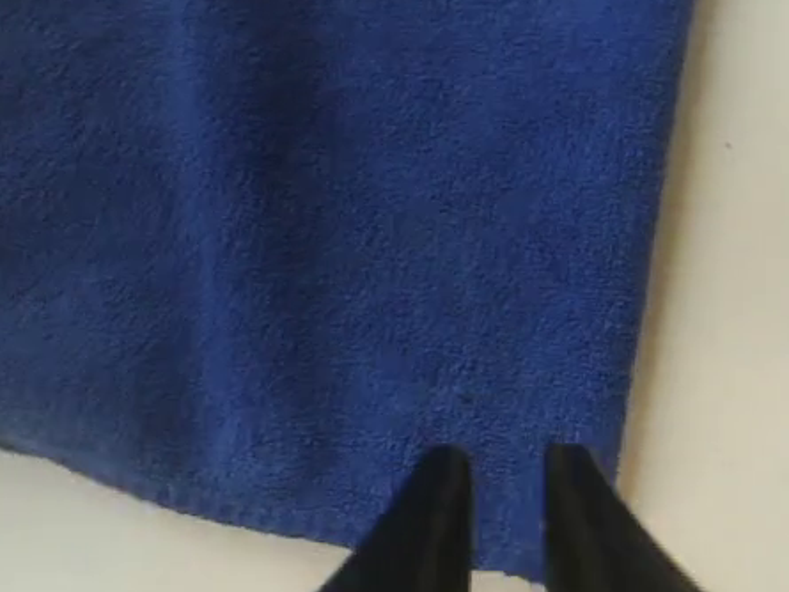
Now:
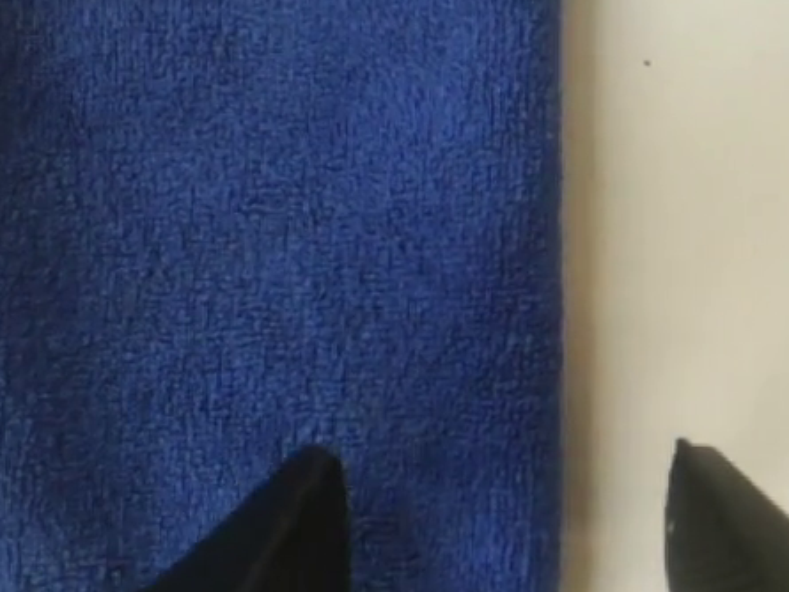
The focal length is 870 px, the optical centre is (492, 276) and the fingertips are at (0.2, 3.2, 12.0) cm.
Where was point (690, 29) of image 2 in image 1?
[762, 126]
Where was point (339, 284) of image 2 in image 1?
[494, 269]
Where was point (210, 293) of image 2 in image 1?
[406, 262]
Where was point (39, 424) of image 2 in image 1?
[286, 334]
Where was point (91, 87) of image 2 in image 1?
[351, 109]
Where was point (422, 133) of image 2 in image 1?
[569, 175]
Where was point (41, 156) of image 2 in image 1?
[313, 152]
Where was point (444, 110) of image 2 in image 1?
[586, 161]
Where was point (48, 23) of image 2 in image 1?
[329, 62]
